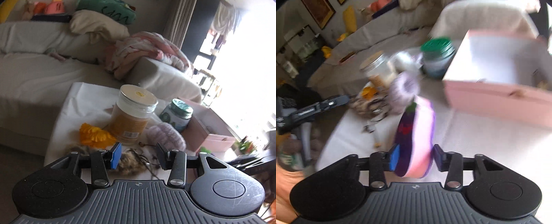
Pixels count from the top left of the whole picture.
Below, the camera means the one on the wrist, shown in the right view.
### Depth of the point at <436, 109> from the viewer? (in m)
0.236 m

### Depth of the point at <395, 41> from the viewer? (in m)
0.843 m

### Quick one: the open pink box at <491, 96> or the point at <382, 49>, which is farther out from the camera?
The point at <382, 49>

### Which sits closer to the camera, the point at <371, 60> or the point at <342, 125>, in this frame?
The point at <371, 60>

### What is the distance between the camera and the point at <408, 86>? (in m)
0.252 m

